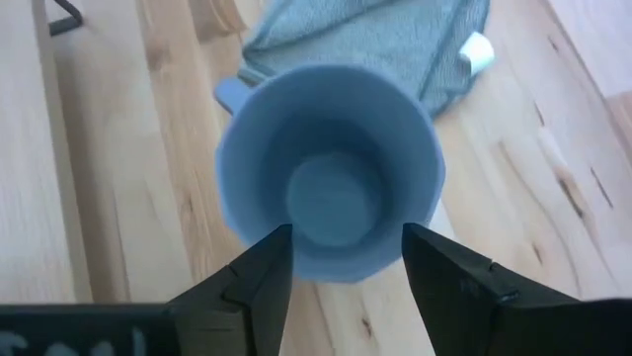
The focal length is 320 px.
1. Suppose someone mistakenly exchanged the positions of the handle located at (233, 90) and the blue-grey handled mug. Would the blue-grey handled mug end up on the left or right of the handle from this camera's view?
Left
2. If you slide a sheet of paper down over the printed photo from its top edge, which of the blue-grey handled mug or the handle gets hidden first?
The handle
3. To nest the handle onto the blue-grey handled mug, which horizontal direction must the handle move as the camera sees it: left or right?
Right
